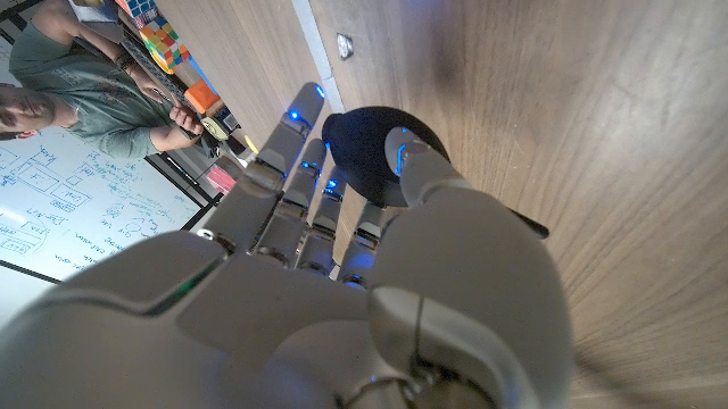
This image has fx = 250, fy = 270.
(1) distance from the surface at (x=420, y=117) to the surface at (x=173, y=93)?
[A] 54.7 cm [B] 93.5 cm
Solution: [B] 93.5 cm
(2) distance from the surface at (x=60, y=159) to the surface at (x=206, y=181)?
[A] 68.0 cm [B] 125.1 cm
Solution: [A] 68.0 cm
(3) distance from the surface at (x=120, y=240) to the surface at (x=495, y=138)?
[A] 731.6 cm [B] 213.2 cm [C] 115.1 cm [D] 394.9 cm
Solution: [B] 213.2 cm
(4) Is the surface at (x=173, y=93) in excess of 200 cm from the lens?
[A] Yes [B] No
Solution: [B] No
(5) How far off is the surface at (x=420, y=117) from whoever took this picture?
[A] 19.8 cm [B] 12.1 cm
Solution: [A] 19.8 cm
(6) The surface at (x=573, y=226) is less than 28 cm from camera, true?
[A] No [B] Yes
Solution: [B] Yes
